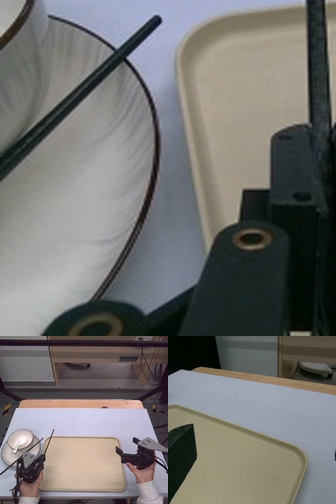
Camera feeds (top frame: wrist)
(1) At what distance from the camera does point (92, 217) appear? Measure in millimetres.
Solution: 181 millimetres.
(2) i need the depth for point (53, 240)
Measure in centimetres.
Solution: 18.0 centimetres.
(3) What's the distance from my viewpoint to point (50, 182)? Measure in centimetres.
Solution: 19.6 centimetres.
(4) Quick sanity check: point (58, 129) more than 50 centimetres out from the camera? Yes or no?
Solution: No.
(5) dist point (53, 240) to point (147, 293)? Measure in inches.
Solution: 1.5 inches.
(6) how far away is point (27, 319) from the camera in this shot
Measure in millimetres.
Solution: 163 millimetres.
